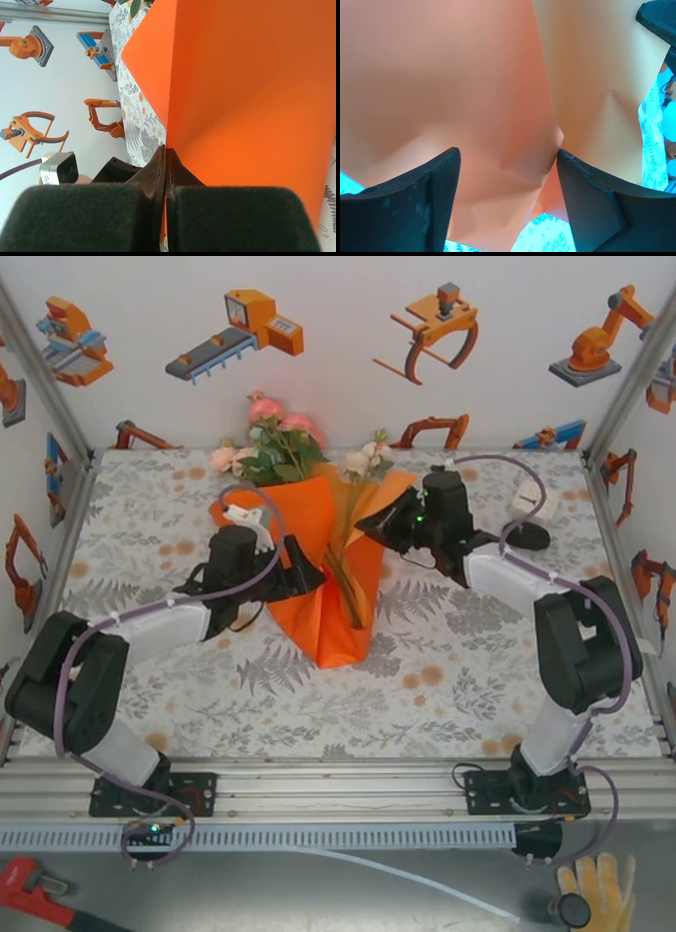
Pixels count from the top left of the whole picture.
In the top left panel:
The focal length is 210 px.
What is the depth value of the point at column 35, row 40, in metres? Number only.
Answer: 0.643
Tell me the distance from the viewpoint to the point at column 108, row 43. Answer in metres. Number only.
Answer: 0.758
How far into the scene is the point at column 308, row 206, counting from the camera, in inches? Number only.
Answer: 8.2
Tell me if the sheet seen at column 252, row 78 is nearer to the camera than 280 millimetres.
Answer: yes
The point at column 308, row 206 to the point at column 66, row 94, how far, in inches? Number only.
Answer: 28.2
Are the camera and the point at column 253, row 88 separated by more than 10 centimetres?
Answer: yes
